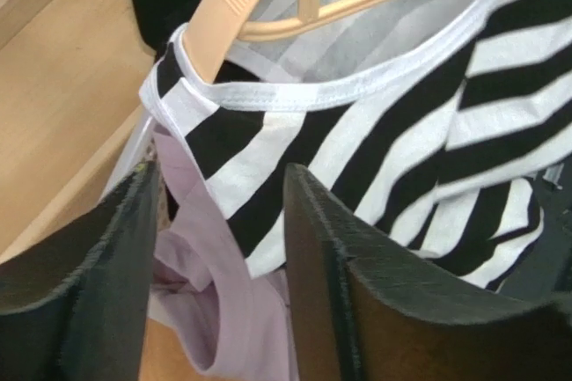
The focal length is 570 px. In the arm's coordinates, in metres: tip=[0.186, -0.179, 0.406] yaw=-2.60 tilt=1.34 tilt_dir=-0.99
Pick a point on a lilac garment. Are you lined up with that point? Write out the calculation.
Lilac garment: pixel (226, 305)
Spot straight below the gripper: (261, 265)
Offset right in the picture ≈ -0.033 m
Offset up in the picture ≈ -0.002 m
Picture right, in the arm's axes = (cos(yaw), sin(yaw)) = (cos(-2.60), sin(-2.60)) = (-0.857, -0.516)
Picture up, in the arm's axes = (-sin(yaw), cos(yaw)) = (0.516, -0.857)
Move = offset right × picture right + offset up × picture up = -0.033 × (-0.857, -0.516) + (-0.002) × (0.516, -0.857) = (0.027, 0.019) m
New position = tip + move = (0.186, -0.179) + (0.027, 0.019) = (0.213, -0.160) m
Length of the move = √(0.027² + 0.019²) = 0.033 m
Lined up (within 0.02 m)? 0.033 ≥ 0.02, so no
